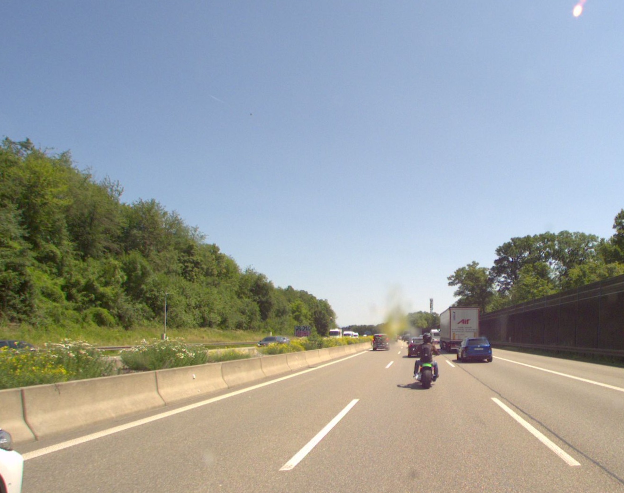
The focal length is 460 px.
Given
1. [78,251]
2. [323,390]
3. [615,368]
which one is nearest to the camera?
[323,390]

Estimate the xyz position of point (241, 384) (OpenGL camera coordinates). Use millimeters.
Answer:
(-2242, -4508, -15358)

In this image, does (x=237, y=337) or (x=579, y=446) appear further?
(x=237, y=337)

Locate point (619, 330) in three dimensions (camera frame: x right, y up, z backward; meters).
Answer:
(17.39, -4.41, -22.62)

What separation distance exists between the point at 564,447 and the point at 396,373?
13.0 meters

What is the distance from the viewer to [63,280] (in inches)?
2291

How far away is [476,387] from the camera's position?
12443 millimetres

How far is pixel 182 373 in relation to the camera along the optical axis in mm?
12352

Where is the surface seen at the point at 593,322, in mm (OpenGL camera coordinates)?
(18290, -4575, -26457)

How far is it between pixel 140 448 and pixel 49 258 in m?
56.3

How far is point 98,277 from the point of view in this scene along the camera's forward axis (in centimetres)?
5747

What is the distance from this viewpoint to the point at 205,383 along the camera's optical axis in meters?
13.3

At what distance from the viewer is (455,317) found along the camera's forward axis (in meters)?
36.8

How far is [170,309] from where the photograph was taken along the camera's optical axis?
64.1 metres

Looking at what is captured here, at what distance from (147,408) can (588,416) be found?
29.8ft

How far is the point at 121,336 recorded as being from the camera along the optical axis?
50224 millimetres

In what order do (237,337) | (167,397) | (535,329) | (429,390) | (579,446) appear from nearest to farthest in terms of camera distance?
(579,446) < (167,397) < (429,390) < (535,329) < (237,337)

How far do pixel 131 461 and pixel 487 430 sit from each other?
16.4 feet

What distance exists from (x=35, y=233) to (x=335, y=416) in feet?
188

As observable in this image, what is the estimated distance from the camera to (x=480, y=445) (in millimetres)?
5659

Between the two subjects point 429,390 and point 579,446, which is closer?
point 579,446

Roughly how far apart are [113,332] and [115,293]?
27.2ft

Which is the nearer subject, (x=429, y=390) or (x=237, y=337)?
(x=429, y=390)
